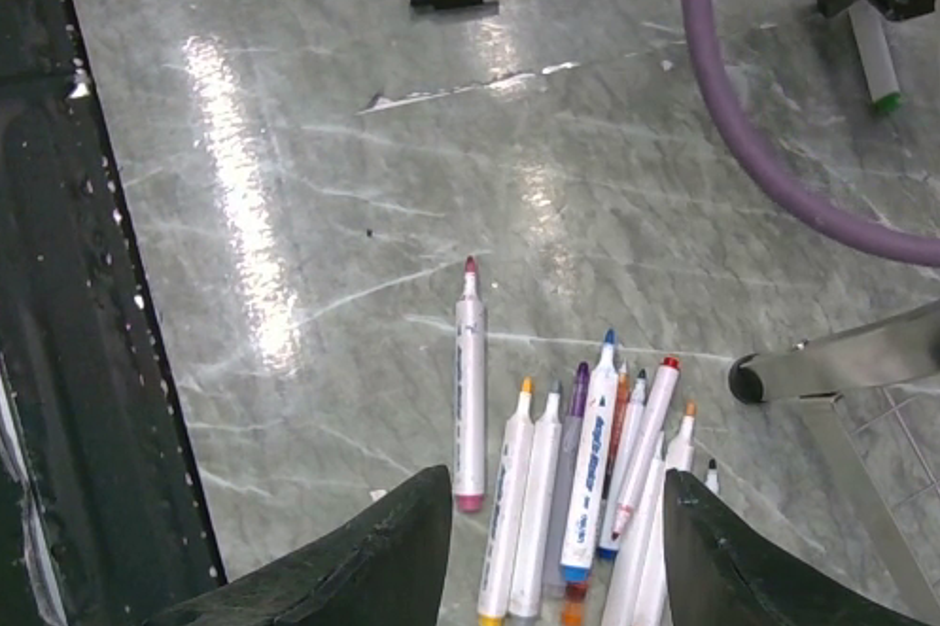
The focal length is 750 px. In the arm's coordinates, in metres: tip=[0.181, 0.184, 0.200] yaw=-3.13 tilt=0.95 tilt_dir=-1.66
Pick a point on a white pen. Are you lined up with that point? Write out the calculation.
White pen: at (517, 437)
Spot straight below the gripper: (518, 465)
Error right in the image ≈ 0.000 m
Error up in the image ≈ 0.012 m
Image right, in the arm's axes = (cos(yaw), sin(yaw)) = (cos(-3.13), sin(-3.13)) = (-1.000, -0.012)
Image up, in the arm's axes = (-sin(yaw), cos(yaw)) = (0.012, -1.000)
Move = error right · image right + error up · image up = 0.000 · (-1.000, -0.012) + 0.012 · (0.012, -1.000) = (0.000, -0.012) m
New position = tip + move = (0.181, 0.184) + (0.000, -0.012) = (0.181, 0.172) m
Distance to move = √(0.000² + (-0.012)²) = 0.012 m
Lined up (within 0.02 m)? 0.012 < 0.02, so yes
